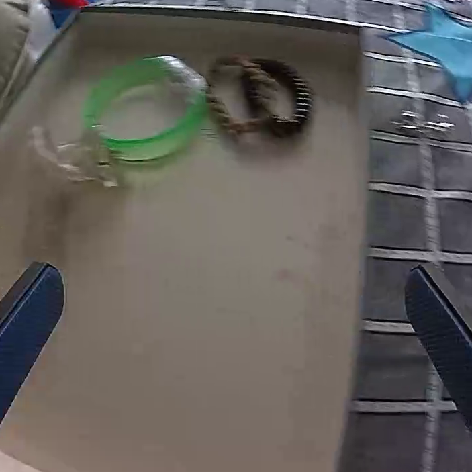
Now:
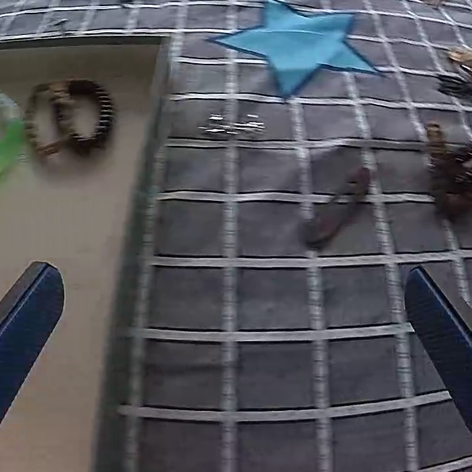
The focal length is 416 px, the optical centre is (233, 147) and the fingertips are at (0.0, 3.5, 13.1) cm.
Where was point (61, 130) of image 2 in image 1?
[255, 109]
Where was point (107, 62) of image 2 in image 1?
[293, 44]
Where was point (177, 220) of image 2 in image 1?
[378, 212]
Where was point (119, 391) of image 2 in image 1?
[354, 384]
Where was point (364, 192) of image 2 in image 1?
out of view
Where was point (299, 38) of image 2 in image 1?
[461, 46]
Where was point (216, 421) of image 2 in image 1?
[422, 411]
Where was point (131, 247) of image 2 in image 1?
[365, 237]
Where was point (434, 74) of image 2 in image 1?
out of view
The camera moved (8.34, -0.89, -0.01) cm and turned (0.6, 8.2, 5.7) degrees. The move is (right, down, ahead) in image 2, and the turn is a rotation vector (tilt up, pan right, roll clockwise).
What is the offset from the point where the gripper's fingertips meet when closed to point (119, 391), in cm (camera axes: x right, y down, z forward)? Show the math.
Same point in image 1: (354, 384)
Lens distortion: too large to triangulate
Estimated depth ~ 15.5 cm
Right of the camera ~ -5.0 cm
Down from the camera ~ 10.7 cm
From the fingertips = (right, down, depth) - fingertips = (-5.0, 10.7, 15.5) - (0.0, 3.5, 13.1) = (-5.0, 7.2, 2.4) cm
If I closed now, would that point be between the fingertips? no
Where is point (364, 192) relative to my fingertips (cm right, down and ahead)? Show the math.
Same point in image 1: out of view, so can't triangulate
Estimated depth ~ 23.5 cm
Right of the camera ~ 7.8 cm
Down from the camera ~ 2.6 cm
From the fingertips = (right, down, depth) - fingertips = (7.8, 2.6, 23.5) - (0.0, 3.5, 13.1) = (7.8, -0.9, 10.4) cm
If I closed now, would that point be between the fingertips? no
